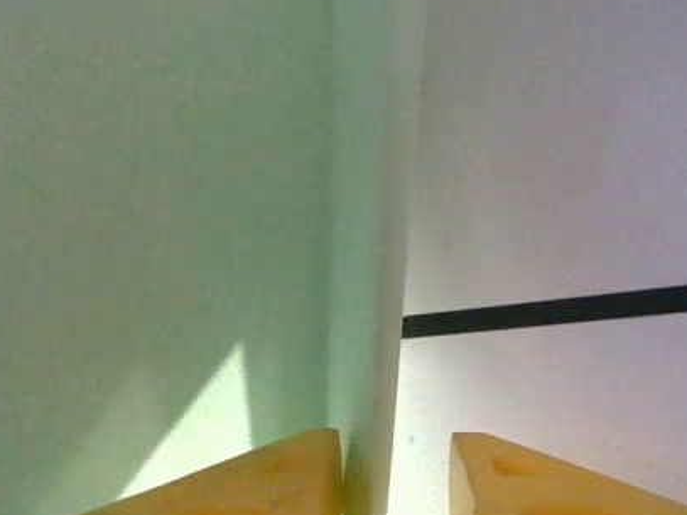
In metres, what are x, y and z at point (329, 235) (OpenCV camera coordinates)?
(-0.002, -0.004, 0.132)

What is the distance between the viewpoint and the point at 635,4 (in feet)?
0.33

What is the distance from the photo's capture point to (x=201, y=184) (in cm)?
12.4

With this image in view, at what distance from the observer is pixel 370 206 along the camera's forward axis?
0.12m

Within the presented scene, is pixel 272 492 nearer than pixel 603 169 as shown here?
Yes

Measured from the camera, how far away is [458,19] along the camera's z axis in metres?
0.12

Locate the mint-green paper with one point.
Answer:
(83, 149)

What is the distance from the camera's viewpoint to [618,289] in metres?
0.10

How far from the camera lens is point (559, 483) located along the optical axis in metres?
0.07

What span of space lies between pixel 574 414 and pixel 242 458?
52 millimetres

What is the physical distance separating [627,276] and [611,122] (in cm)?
2.4

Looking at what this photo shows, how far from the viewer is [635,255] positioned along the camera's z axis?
9.9 centimetres

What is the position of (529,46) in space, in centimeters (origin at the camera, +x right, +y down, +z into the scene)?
(3.2, -3.6, 11.0)

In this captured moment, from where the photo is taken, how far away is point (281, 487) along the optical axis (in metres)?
0.08

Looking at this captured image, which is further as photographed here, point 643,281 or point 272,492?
point 643,281

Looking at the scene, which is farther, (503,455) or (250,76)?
(250,76)

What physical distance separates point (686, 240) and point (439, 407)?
0.158 feet
